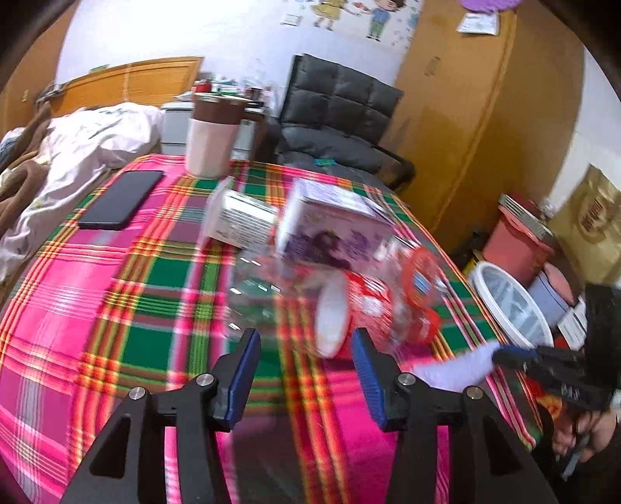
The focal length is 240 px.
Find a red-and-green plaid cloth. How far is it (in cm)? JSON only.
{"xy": [106, 314], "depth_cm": 13.0}
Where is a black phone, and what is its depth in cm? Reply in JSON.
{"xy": [113, 210], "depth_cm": 21.0}
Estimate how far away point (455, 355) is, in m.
0.201
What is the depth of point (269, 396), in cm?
13.4
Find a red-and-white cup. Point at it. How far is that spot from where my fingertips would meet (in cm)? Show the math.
Where the fingertips would meet: pixel (307, 334), depth ≈ 13.1 cm
Red-and-white cup: pixel (352, 300), depth ≈ 13.4 cm
Ahead = object depth − fingertip depth = 13.4 − 13.1 = 0.3 cm
Right of the fingertips ≈ 2.6 cm
Down from the fingertips ≈ -1.9 cm
Distance = √(ahead² + right² + down²) = √(0.3² + 2.6² + (-1.9)²) = 3.2 cm
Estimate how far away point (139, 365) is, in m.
0.117
